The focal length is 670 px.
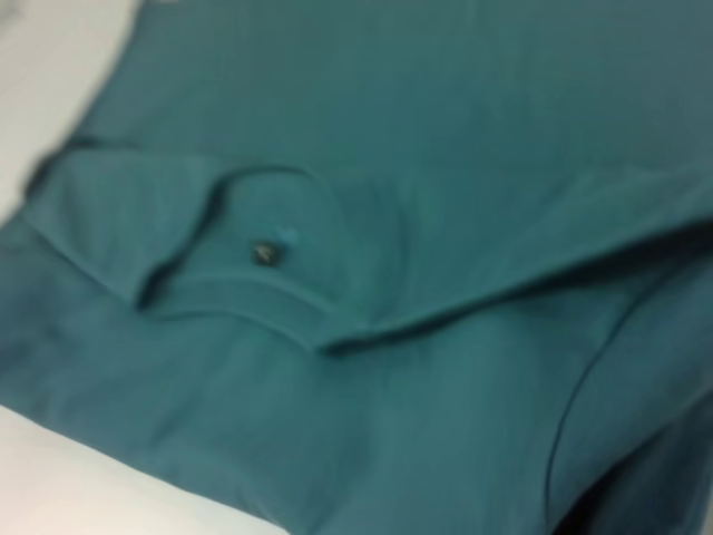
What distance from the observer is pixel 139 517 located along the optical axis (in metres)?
0.343

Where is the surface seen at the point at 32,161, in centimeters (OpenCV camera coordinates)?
(-29.5, -9.7, 60.9)

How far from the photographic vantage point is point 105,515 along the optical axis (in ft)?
1.162

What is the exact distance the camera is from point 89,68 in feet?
2.142

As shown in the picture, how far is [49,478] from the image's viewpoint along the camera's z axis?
1.281ft

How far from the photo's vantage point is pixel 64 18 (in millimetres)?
755

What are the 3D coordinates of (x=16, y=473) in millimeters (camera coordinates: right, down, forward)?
(-208, 122, 408)

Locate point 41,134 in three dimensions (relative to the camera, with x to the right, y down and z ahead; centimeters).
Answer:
(-29.8, -12.6, 63.1)

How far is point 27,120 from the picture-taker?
0.663m

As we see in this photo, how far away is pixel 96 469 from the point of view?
0.375 meters

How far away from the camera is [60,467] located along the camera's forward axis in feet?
1.281

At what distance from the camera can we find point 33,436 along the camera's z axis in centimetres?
41.7
